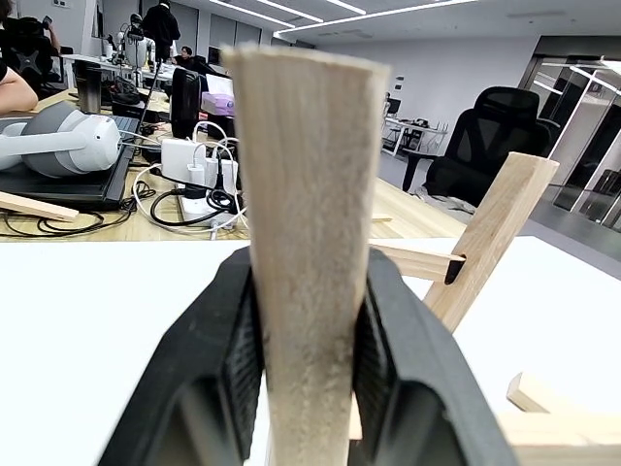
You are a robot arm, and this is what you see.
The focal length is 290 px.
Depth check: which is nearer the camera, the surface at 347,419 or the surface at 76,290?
The surface at 347,419.
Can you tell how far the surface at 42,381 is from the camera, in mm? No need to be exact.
Roughly 231 millimeters.
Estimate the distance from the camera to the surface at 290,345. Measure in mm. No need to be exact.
Roughly 68 millimeters.
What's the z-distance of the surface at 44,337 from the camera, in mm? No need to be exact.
Roughly 264 millimeters.
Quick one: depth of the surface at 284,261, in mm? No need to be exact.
Roughly 60 millimeters.
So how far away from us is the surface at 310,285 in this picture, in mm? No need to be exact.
Roughly 62 millimeters.
